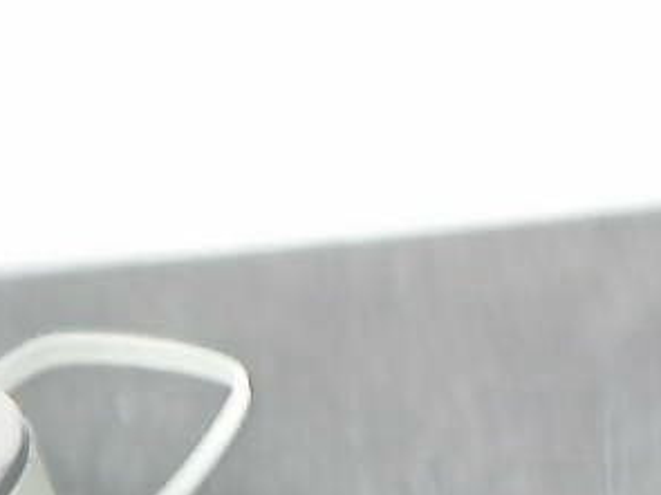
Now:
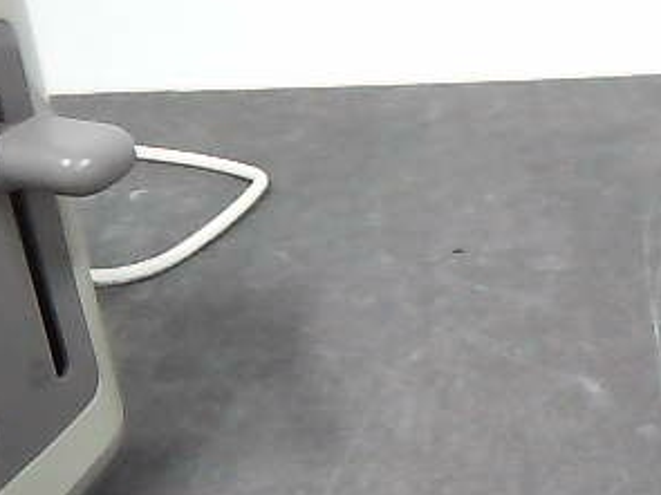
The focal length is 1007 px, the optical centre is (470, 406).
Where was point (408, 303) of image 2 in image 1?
out of view
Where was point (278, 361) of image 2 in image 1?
out of view
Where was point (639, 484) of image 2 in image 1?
out of view
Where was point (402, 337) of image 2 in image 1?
out of view
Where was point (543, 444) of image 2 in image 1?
out of view
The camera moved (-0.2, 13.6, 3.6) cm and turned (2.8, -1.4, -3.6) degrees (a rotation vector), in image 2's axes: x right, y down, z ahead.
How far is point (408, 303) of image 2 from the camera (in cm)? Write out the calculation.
In image 1: out of view, so can't triangulate
Depth by eye ≈ 44.4 cm
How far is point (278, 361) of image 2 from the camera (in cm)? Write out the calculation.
In image 1: out of view, so can't triangulate
Depth by eye ≈ 40.4 cm
